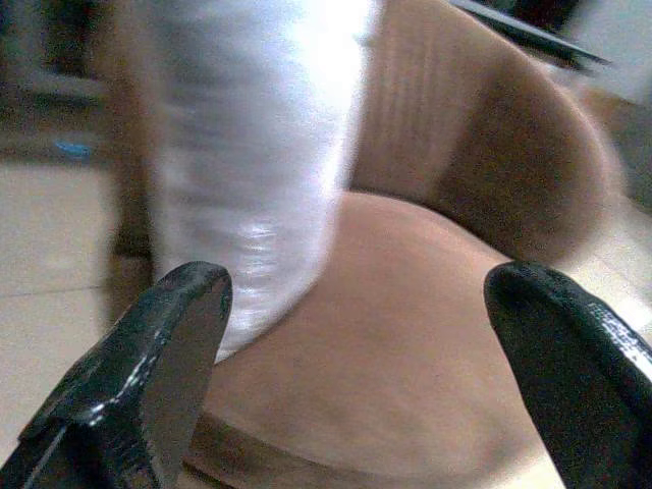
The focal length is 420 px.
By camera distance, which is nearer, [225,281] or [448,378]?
[225,281]

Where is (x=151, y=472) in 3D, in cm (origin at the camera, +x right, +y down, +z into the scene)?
(-2.8, 3.7, 6.6)

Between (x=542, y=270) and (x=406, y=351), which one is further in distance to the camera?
(x=406, y=351)

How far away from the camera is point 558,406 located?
0.251 feet

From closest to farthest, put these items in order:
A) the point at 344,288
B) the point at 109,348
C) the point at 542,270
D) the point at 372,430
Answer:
1. the point at 109,348
2. the point at 542,270
3. the point at 372,430
4. the point at 344,288

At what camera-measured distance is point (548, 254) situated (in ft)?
2.645

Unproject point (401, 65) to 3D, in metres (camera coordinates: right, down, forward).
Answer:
(0.133, -0.321, 0.755)

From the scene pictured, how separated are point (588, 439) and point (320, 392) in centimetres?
39.0

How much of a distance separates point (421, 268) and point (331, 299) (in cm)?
16.8

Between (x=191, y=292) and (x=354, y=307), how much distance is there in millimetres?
434

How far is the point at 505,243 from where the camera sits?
0.826m

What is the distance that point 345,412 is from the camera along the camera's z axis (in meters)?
0.435

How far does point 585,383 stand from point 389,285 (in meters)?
0.484

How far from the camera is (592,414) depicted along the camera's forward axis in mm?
67

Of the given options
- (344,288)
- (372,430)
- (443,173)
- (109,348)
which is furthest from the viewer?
(443,173)

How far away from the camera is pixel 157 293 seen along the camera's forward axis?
0.260 ft

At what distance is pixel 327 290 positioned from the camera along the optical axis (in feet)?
1.678

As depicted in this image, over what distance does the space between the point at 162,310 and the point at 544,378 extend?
74mm

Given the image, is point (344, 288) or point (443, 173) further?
point (443, 173)

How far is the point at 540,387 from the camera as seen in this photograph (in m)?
0.083

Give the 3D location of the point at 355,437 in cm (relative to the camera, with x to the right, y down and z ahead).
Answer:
(2.7, 20.3, 43.0)

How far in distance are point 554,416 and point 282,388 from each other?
37.7 centimetres

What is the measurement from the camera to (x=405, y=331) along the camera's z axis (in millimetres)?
508
